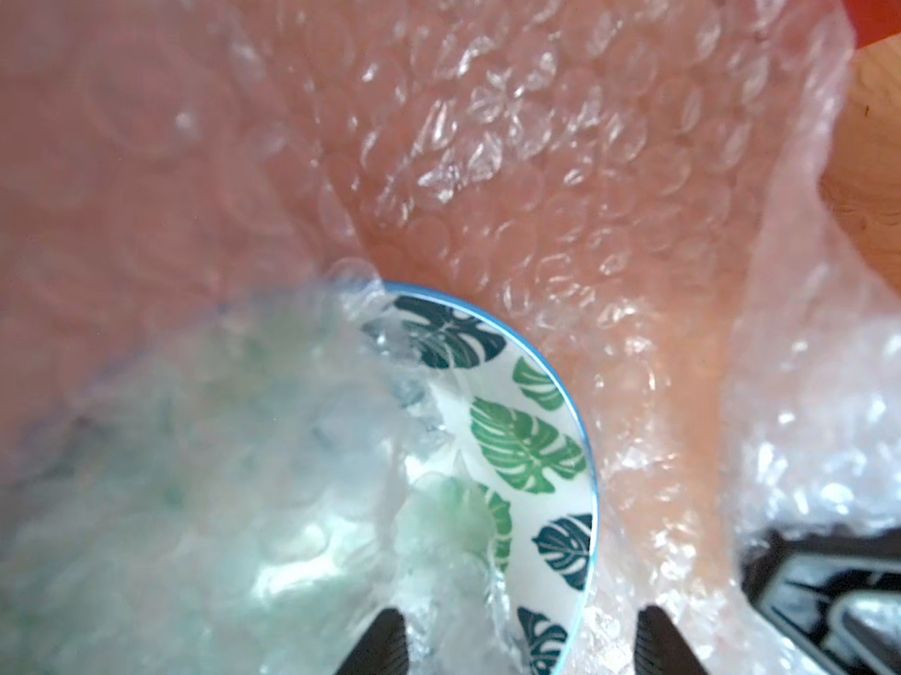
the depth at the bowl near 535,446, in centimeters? 15.7 cm
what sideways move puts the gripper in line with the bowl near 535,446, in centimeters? Right: 0.8 cm
